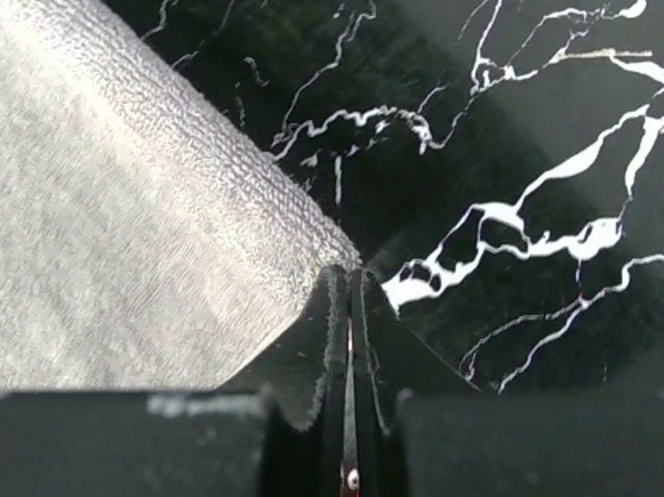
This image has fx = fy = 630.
**camera to the point at x=229, y=56 distance pls**
23.9 centimetres

**camera to the point at x=408, y=309 distance pls**
23.7 centimetres

**Please tell me the depth of the point at x=588, y=106 as seen from the camera.**
22.4 centimetres

**At what distance from the camera does the point at x=479, y=334 appear?**
23.4 centimetres

**Compute the norm of the vector from the point at x=588, y=106 to the point at x=111, y=286.**
19.4 centimetres

**Can you tell how far the point at x=442, y=342 is from the camera?**
23.6 centimetres

